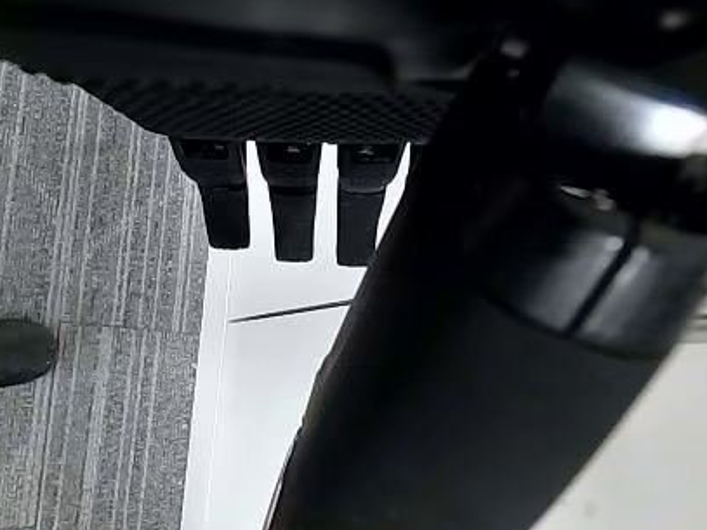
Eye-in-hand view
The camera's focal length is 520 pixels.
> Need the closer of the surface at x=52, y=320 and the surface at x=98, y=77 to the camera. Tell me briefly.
Going with the surface at x=98, y=77.
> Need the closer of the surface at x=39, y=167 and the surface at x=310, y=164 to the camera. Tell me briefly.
Going with the surface at x=310, y=164.
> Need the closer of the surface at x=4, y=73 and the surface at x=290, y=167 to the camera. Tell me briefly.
Going with the surface at x=290, y=167.
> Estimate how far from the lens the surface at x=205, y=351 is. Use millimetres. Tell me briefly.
Estimated at 582 mm.
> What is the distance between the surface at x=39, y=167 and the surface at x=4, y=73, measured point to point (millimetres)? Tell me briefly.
Around 104 mm, point to point.
